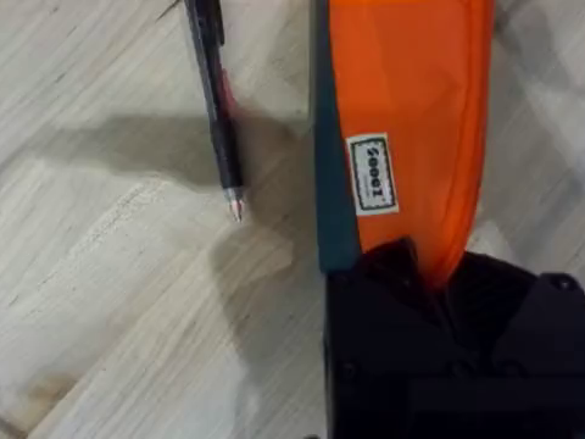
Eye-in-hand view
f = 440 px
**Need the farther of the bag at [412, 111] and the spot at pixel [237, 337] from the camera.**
spot at pixel [237, 337]

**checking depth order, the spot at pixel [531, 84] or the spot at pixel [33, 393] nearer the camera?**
spot at pixel [33, 393]

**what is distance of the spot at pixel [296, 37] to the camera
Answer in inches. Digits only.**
9.5

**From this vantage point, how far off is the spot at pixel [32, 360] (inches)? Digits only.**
8.7

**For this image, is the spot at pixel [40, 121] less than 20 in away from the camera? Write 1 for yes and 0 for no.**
1

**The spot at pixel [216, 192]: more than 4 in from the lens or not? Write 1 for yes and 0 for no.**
1

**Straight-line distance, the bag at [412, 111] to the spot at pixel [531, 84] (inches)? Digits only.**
5.6

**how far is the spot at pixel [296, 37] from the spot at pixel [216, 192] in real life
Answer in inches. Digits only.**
3.7

